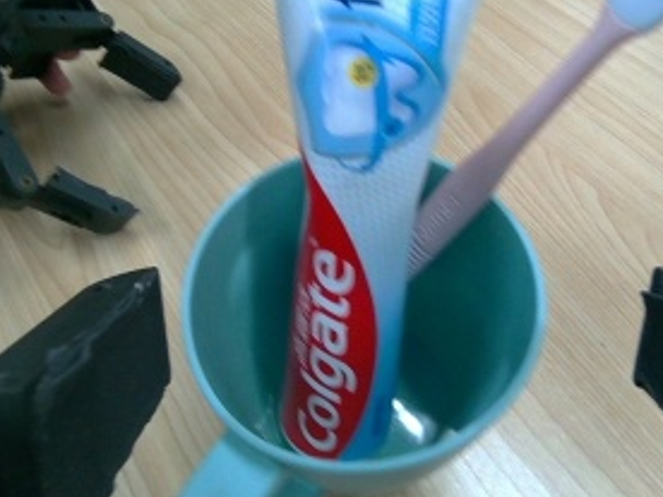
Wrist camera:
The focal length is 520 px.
Estimate the camera's range to the toothpaste tube at (356, 210).
Answer:
113 millimeters
the depth at pixel (361, 418)?
Answer:
141 millimeters
Depth check: which is nearer the camera, pixel (335, 481) or pixel (39, 289)?
Answer:
pixel (335, 481)
Which lies at a shorter distance from the camera: pixel (464, 118) or the pink toothbrush at (520, 140)?
Answer:
the pink toothbrush at (520, 140)
hey which is further back, pixel (210, 190) or pixel (474, 272)
Answer:
pixel (210, 190)
distance camera pixel (231, 387)
Answer:
145 millimeters
What's the straight distance from pixel (39, 289) over to pixel (474, 272)?
Answer:
202 millimeters
